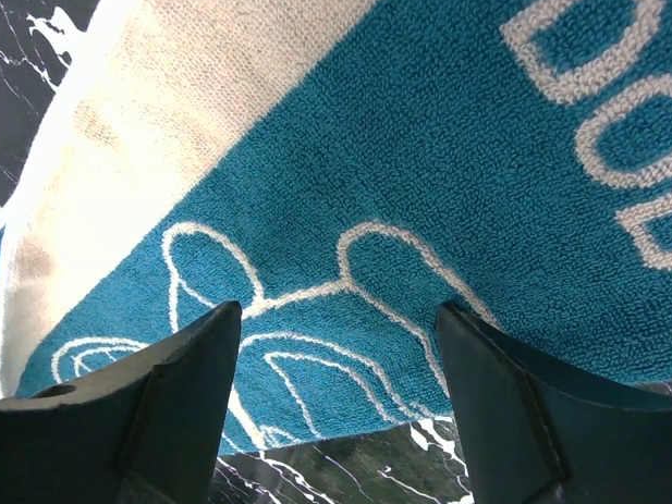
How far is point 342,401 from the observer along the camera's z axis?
0.607 ft

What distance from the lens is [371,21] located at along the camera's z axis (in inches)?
4.16

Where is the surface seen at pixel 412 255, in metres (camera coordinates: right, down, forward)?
(0.024, 0.001, 0.136)

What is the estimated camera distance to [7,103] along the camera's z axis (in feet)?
0.572

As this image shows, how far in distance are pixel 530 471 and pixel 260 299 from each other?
117 millimetres

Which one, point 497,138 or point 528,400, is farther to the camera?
point 497,138

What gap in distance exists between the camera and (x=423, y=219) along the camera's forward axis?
0.421ft

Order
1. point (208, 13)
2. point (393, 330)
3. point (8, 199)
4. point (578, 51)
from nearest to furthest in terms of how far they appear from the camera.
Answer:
point (578, 51), point (208, 13), point (393, 330), point (8, 199)

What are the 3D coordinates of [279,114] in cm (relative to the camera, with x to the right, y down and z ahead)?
(-1.7, -4.1, 12.9)

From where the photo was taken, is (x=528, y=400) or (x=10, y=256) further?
(x=10, y=256)

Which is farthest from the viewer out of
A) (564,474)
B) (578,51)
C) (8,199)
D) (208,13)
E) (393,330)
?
(8,199)

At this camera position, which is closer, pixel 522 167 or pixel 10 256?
pixel 522 167

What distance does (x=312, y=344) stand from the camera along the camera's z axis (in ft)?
0.571

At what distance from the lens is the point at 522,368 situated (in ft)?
0.284

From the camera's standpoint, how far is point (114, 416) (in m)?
0.069

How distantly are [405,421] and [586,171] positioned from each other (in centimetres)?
12.3

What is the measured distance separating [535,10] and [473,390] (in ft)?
0.300

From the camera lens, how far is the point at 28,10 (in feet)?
0.475

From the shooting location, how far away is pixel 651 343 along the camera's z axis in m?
0.118

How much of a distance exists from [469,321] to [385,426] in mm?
88

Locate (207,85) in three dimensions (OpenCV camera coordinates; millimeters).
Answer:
(-40, -52, 132)

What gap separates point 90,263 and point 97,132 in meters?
0.075

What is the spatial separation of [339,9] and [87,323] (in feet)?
0.702
